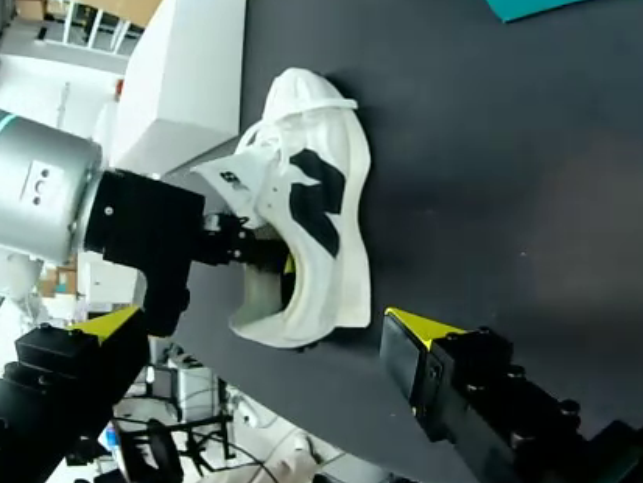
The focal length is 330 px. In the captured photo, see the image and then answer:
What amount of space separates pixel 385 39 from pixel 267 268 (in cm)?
25.9

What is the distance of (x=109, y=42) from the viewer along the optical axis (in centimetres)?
346.5

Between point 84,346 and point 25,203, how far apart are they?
5.72 inches

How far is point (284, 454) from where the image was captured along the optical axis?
1.50m

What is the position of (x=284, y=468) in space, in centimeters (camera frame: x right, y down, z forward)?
(-11.6, 102.8, 122.5)

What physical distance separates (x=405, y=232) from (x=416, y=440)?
7.75 inches

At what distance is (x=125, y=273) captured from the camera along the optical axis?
332.1 centimetres

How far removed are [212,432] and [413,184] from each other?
2.24 metres

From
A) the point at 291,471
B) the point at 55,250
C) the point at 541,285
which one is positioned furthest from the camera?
the point at 291,471

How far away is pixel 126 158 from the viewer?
0.56m

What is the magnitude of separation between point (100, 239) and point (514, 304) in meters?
0.30

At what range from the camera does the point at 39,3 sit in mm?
2196

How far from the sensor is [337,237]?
11.53 inches

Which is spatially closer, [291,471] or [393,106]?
[393,106]

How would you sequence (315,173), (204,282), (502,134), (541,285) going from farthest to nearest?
(204,282) → (315,173) → (502,134) → (541,285)

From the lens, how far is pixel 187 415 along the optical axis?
1.70 metres

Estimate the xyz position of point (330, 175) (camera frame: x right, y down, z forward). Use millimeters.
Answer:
(9, -60, 296)

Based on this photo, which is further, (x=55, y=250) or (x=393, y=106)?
(x=393, y=106)

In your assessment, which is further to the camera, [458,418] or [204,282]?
[204,282]

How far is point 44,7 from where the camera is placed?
2.33 m

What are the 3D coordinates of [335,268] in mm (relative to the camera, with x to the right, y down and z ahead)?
(12, 24, 286)

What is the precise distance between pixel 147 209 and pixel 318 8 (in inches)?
13.98

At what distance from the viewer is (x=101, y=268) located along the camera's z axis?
3.11 metres
